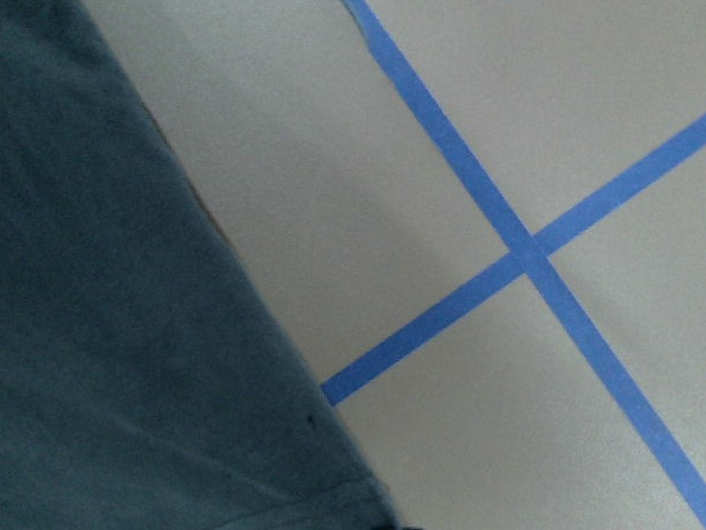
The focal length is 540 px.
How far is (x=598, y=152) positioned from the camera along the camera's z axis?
0.687ft

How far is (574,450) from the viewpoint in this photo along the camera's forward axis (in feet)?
0.678

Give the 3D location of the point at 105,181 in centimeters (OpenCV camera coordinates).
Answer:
(-9.1, -3.1, 19.8)

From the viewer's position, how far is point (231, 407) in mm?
191

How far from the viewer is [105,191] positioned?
198 mm

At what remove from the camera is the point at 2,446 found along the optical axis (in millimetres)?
188

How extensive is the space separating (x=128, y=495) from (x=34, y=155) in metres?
0.128

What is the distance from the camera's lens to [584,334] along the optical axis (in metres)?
0.208

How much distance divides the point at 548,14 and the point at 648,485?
186 millimetres

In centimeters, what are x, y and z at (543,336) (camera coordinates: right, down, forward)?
(7.4, 2.7, 20.8)

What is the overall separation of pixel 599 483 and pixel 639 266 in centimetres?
8.5

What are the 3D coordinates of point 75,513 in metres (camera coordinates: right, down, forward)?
(-0.098, 0.088, 0.189)

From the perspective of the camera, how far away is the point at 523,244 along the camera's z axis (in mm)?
209

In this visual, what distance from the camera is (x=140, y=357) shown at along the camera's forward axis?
0.193 m

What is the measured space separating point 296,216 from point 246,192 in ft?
0.072

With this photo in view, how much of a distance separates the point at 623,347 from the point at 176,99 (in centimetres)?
20.0

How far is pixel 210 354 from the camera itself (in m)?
0.194

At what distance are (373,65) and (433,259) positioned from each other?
0.261ft
